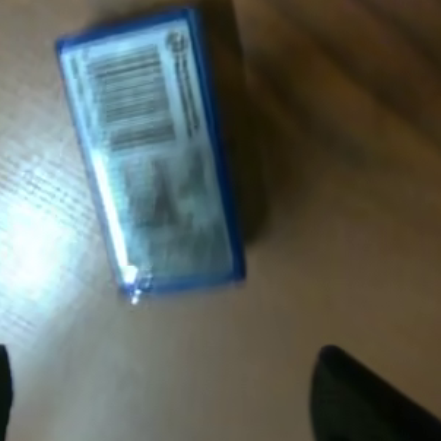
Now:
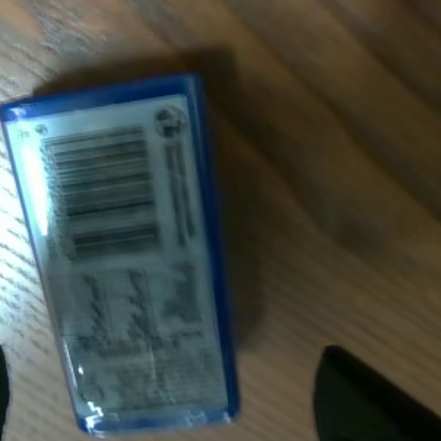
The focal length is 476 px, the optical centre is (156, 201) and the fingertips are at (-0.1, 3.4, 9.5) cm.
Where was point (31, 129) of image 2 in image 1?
[76, 55]
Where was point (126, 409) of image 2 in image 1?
[154, 272]
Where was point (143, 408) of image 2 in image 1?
[168, 271]
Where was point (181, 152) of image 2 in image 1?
[186, 62]
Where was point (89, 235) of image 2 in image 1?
[122, 136]
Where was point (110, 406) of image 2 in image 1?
[142, 269]
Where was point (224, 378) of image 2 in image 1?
[230, 245]
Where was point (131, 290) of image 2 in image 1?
[155, 177]
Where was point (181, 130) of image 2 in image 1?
[185, 45]
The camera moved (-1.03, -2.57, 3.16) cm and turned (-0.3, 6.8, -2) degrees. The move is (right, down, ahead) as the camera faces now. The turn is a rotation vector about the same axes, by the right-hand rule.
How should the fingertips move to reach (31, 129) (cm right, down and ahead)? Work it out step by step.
Same point in image 1: (76, 55)
Lens distortion: small
Corrected for the turn = (76, 55) rotated by (0.3, -6.8, 2) degrees = (22, 44)
Shift in y = 44 - 129 = -85 px
Pixels from centre = 44 - 201 = -157 px
Depth = (focal length · move down - pixels from centre · move ahead) / shift = (476 · (-2.57) - (-157) · 3.16) / (-85) = (-1223.32 - (-496.12)) / (-85) = -727.2 / (-85) = 8.6 cm
Right of the camera = (x - centre x) · depth / focal length = (31 - 156) · 8.6 / 476 = -2.3 cm
Down from the camera = (y - centre y) · depth / focal length = (129 - 201) · 8.6 / 476 = -1.3 cm
From the fingertips = (right, down, depth) - fingertips = (-2.3, -1.3, 8.6) - (-0.1, 3.4, 9.5) = (-2.2, -4.7, -0.9) cm
Would closing now pinch that exact spot? no
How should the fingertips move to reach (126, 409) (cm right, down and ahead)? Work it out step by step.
Same point in image 1: (154, 272)
Lens distortion: small
Corrected for the turn = (154, 272) rotated by (0.3, -6.8, 2) degrees = (95, 269)
Shift in y = 269 - 409 = -140 px
Pixels from centre = 269 - 201 = 68 px
Depth = (focal length · move down - pixels from centre · move ahead) / shift = (476 · (-2.57) - 68 · 3.16) / (-140) = (-1223.32 - 214.88) / (-140) = -1438.2 / (-140) = 10.3 cm
Right of the camera = (x - centre x) · depth / focal length = (126 - 156) · 10.3 / 476 = -0.6 cm
Down from the camera = (y - centre y) · depth / focal length = (409 - 201) · 10.3 / 476 = 4.5 cm
From the fingertips = (right, down, depth) - fingertips = (-0.6, 4.5, 10.3) - (-0.1, 3.4, 9.5) = (-0.5, 1.1, 0.8) cm
Would closing now pinch that exact spot? maybe
